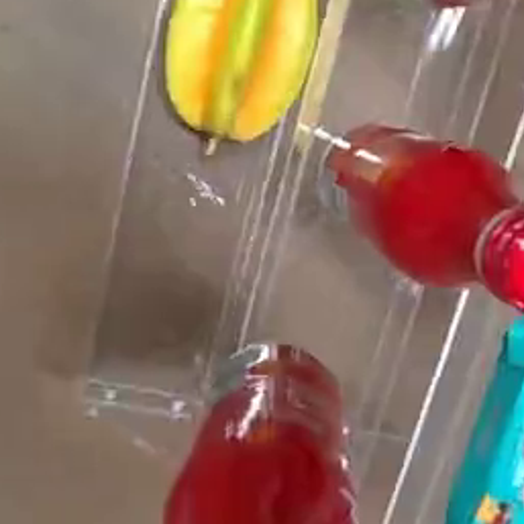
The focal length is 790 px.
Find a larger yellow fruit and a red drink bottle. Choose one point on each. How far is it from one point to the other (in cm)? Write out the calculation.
Larger yellow fruit: at (241, 33), depth ~ 36.1 cm
Red drink bottle: at (431, 200), depth ~ 25.9 cm
Difference across the image ~ 11.9 cm
Depth difference = 36.1 - 25.9 = 10.2 cm
Distance = sqrt(difference across the image**2 + depth difference**2) = sqrt(11.9**2 + 10.2**2) = 15.7 cm
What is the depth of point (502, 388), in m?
0.32
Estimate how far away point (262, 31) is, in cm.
36.3
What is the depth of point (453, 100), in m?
0.46
